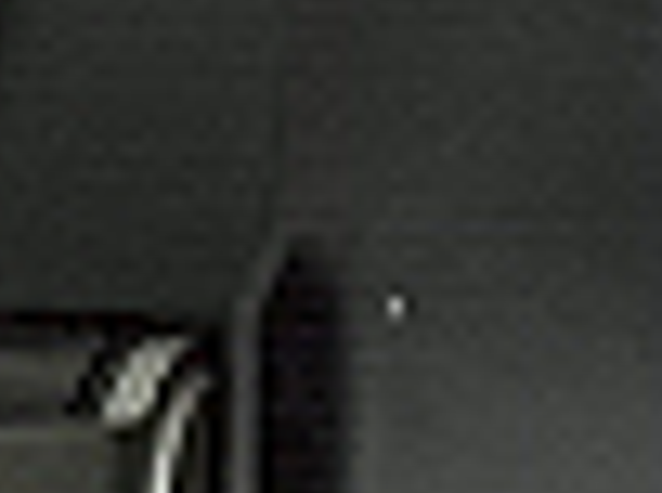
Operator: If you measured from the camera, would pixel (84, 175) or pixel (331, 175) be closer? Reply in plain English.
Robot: Pretty sure it's pixel (331, 175).
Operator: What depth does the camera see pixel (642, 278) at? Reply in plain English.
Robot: It's about 0.457 m away.
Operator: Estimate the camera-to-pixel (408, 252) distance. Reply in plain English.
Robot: Roughly 0.469 m from the viewpoint.
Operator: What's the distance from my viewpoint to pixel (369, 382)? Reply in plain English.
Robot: Estimated at 0.464 m.
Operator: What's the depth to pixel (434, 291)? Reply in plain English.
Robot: It's 0.467 m away.
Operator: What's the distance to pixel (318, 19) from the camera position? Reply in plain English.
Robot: Looks like 0.491 m.
